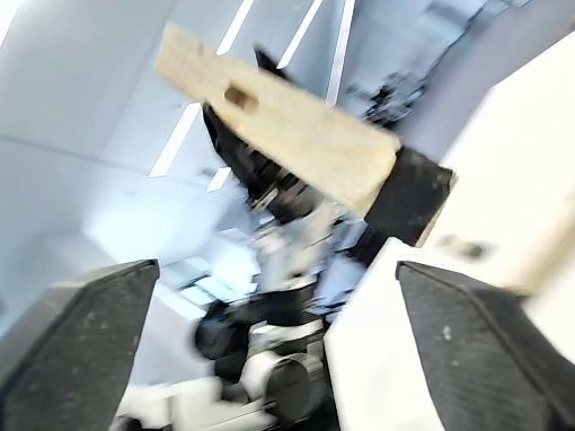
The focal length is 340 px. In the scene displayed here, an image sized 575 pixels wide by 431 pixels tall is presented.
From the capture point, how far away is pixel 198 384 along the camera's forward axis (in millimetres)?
379

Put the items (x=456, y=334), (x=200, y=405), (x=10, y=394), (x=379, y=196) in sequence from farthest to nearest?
(x=200, y=405), (x=379, y=196), (x=456, y=334), (x=10, y=394)

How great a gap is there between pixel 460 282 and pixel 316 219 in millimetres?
262

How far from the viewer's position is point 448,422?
7.2cm

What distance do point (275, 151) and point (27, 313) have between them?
147 mm

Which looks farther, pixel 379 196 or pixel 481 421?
pixel 379 196

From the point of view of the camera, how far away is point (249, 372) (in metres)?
0.372

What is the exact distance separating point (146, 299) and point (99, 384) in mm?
25

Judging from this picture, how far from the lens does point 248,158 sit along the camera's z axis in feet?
0.846

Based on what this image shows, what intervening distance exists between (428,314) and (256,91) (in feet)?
0.504

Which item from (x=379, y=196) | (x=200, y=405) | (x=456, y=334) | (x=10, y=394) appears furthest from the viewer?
(x=200, y=405)

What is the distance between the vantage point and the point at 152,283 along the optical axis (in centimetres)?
9.3

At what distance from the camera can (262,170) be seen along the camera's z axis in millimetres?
266

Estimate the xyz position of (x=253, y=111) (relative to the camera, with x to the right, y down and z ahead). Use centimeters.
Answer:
(-1.9, -5.8, 19.6)

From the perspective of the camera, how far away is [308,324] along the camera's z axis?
37.3cm

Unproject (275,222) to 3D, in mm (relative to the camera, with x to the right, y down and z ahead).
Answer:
(-11, 7, 311)

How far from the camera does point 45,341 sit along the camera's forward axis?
55 millimetres

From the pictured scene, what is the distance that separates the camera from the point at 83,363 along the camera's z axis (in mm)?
63

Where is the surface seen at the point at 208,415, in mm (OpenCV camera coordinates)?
(-87, 219, 355)

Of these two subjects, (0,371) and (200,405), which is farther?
(200,405)

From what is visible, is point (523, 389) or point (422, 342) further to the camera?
point (422, 342)

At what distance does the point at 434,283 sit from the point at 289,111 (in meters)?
0.132

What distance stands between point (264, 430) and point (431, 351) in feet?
1.165
